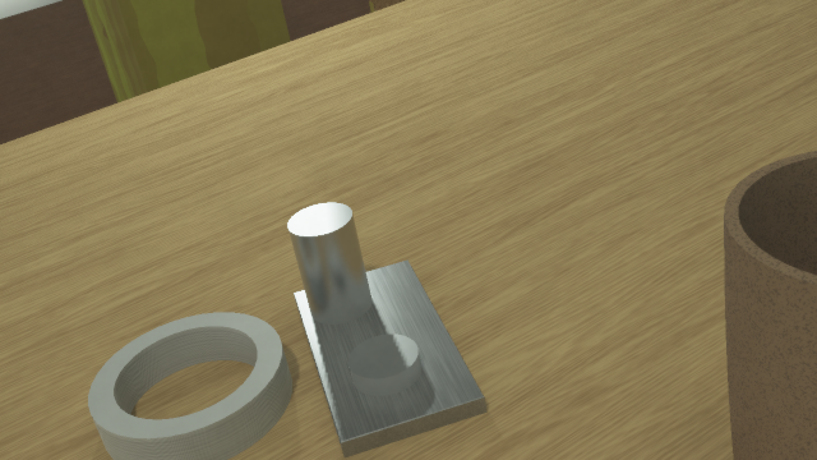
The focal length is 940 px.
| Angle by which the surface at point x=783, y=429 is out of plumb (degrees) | 2 degrees |
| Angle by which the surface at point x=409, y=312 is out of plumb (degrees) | 90 degrees |
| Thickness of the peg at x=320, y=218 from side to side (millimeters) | 36 millimeters |
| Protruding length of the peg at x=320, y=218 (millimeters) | 58 millimeters |
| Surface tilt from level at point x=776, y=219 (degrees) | 89 degrees |
